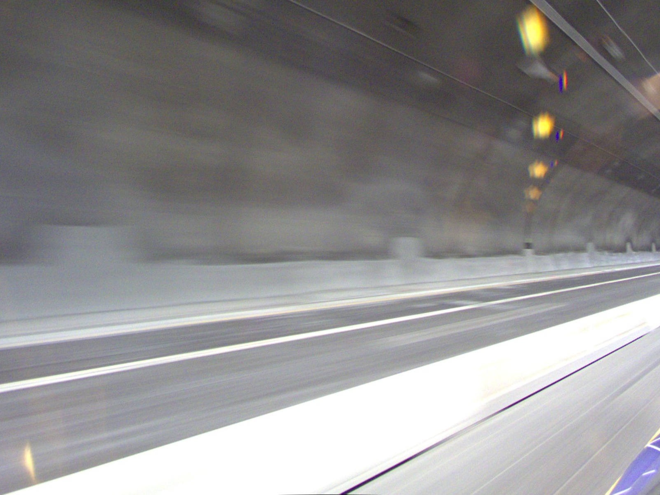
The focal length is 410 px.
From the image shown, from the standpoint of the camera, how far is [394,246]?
46.1 feet

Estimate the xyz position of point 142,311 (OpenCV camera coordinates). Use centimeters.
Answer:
(-374, 123, 819)

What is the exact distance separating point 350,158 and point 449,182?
207 inches

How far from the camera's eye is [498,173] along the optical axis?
56.3ft

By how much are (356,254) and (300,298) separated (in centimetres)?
313

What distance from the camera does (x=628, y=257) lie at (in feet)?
106

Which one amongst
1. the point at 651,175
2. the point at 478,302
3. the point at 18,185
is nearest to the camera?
the point at 18,185

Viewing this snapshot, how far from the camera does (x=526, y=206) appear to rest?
20.1m

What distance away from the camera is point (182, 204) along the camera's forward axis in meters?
9.33

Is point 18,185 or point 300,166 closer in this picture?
point 18,185

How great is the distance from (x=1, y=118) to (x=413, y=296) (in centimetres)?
996

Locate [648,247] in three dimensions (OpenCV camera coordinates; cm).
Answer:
(2927, -3, 3756)

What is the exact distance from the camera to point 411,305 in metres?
10.0

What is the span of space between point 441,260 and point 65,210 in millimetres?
12264

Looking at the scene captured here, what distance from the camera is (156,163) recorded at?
8.84m

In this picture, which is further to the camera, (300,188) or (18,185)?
(300,188)

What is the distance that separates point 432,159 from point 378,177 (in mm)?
2426

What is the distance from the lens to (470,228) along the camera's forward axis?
679 inches

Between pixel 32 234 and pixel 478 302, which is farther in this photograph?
pixel 478 302

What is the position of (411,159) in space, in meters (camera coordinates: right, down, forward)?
(2.70, -2.80, 13.59)

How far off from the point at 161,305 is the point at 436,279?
392 inches

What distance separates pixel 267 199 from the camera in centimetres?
1075

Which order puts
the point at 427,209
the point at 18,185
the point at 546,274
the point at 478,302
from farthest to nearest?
the point at 546,274 → the point at 427,209 → the point at 478,302 → the point at 18,185
